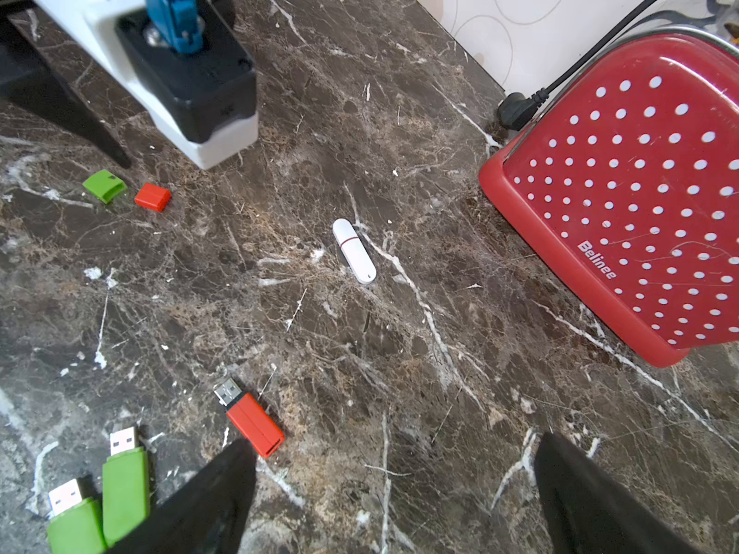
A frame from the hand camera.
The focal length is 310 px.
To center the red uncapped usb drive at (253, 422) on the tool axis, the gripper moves 0.10 m left and 0.08 m down.
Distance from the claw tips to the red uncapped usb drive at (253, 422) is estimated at 0.15 m.
